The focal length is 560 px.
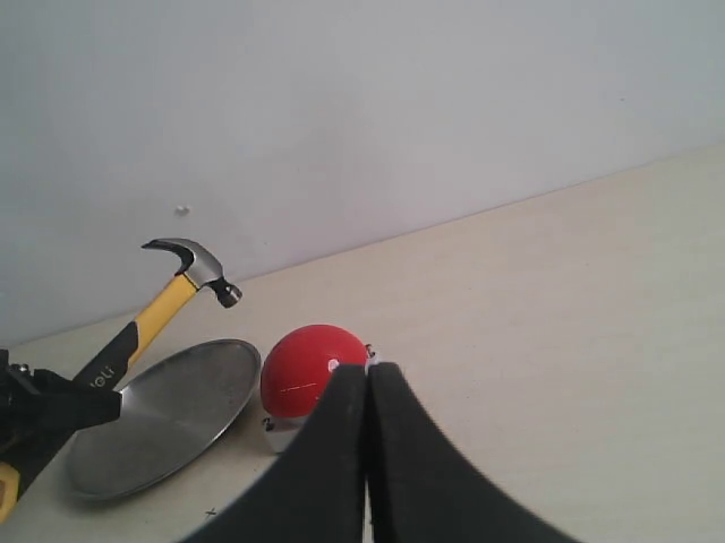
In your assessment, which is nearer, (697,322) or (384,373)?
(384,373)

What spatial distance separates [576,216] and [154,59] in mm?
502

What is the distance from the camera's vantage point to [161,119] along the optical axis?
684mm

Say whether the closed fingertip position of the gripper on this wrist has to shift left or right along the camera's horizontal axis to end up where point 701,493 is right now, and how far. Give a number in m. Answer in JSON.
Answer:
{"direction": "right", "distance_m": 0.176}

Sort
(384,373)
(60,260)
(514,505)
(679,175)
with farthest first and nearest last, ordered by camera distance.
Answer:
(60,260) → (679,175) → (384,373) → (514,505)

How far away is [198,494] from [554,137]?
0.506 meters

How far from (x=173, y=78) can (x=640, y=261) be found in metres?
0.532

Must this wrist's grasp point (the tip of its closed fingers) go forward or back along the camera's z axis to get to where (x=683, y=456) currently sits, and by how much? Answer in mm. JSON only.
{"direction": "forward", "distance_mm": 194}

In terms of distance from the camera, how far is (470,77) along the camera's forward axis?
60.7cm

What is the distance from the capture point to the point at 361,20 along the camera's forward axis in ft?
1.938

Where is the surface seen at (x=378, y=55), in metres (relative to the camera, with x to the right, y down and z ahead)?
(0.020, -0.211, 0.607)

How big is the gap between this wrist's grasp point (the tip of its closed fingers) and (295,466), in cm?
4.3

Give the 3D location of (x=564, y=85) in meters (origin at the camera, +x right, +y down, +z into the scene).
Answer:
(0.217, -0.175, 0.598)

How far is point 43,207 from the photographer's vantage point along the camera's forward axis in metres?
0.781

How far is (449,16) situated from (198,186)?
1.219 feet

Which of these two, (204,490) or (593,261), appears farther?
(593,261)

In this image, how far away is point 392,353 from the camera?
507mm

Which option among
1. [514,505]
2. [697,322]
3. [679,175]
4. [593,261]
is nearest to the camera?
[514,505]

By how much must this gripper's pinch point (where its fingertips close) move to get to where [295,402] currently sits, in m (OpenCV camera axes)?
(-0.051, 0.080, 0.299)

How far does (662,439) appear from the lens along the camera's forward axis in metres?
0.329

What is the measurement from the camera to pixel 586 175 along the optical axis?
0.650 m

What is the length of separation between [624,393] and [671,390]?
27 mm

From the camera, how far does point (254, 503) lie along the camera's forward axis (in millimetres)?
69

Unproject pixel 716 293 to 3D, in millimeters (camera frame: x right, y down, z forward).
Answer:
(263, 32, 416)

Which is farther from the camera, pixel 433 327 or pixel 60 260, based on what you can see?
pixel 60 260

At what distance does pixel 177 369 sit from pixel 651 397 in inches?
18.42

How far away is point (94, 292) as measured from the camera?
854mm
